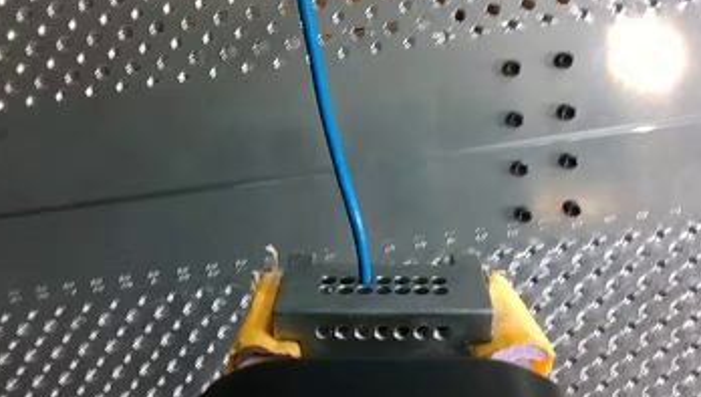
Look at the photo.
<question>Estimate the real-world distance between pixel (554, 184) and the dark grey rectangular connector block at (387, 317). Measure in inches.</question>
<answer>11.5 inches</answer>
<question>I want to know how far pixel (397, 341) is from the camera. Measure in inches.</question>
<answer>I'd estimate 4.5 inches.</answer>
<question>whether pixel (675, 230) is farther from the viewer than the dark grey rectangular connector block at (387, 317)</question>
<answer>yes</answer>
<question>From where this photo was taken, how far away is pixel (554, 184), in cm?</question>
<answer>Close to 37.6 centimeters.</answer>
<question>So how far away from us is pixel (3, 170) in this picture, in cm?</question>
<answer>Its depth is about 40.4 centimeters.</answer>
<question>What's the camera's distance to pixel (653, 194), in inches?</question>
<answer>Roughly 14.7 inches from the viewpoint.</answer>
